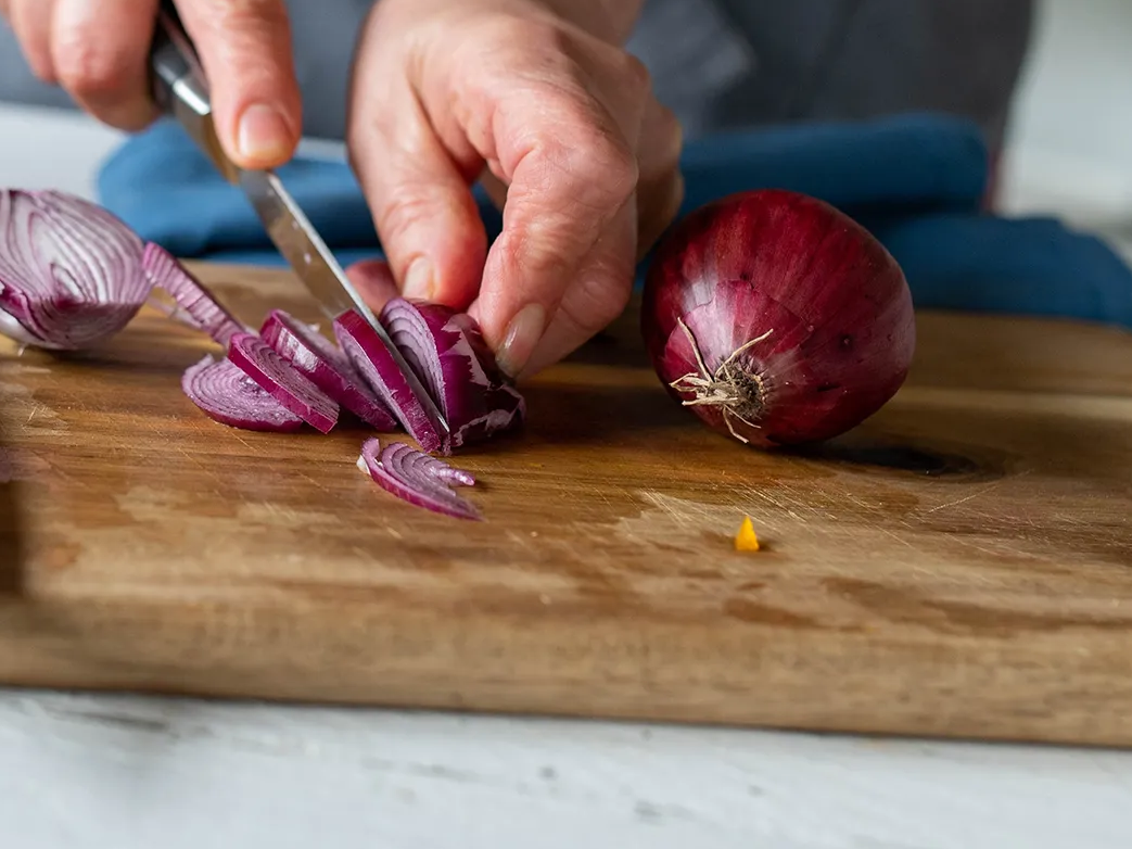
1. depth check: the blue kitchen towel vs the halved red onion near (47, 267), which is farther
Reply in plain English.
Looks like the blue kitchen towel.
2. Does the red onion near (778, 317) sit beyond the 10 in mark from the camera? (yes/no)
Yes
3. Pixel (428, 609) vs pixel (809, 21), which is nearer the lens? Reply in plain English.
Closer: pixel (428, 609)
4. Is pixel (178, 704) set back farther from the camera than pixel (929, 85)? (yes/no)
No
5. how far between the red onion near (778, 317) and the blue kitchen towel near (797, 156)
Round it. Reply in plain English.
I get 9 in.
